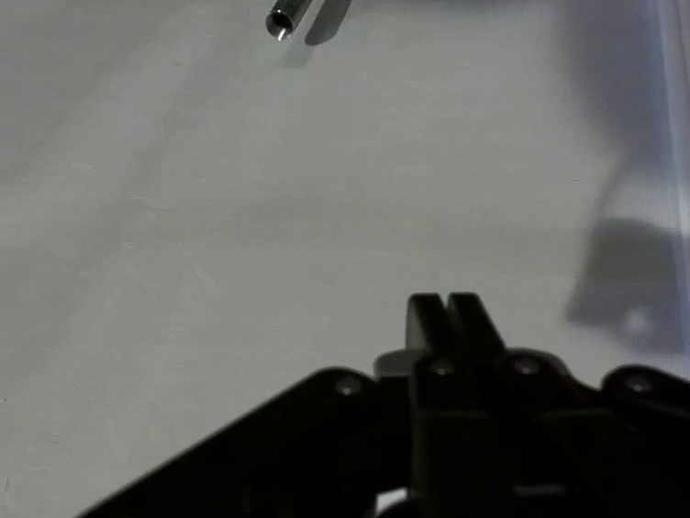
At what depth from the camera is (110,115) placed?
19.91 inches

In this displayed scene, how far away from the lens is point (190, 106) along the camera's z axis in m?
0.504

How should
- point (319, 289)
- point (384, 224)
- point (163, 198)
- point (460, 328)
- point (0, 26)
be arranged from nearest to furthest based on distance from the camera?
1. point (460, 328)
2. point (319, 289)
3. point (384, 224)
4. point (163, 198)
5. point (0, 26)

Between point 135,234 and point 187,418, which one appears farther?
point 135,234

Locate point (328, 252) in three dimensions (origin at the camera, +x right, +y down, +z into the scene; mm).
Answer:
(-9, -4, 387)

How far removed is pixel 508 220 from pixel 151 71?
0.321 metres

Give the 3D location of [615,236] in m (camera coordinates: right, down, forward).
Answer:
(0.149, -0.012, 0.377)

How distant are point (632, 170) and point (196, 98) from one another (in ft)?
1.014

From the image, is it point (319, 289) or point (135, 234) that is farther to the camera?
point (135, 234)

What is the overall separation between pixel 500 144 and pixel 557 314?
14.1 centimetres

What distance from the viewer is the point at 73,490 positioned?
298 mm

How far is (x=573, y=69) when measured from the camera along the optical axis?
49.2cm

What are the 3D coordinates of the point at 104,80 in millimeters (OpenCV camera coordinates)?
(-194, -144, 542)

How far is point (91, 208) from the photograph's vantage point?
43.3cm

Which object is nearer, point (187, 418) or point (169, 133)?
point (187, 418)

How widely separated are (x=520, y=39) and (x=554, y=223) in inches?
7.97

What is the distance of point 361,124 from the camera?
0.470m

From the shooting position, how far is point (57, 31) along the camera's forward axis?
0.608 metres

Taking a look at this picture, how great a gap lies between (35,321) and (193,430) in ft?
0.405

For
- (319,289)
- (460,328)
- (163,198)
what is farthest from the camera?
(163,198)

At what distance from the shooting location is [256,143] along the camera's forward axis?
18.33 inches

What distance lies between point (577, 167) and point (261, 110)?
0.222 m

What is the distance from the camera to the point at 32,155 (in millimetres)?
478
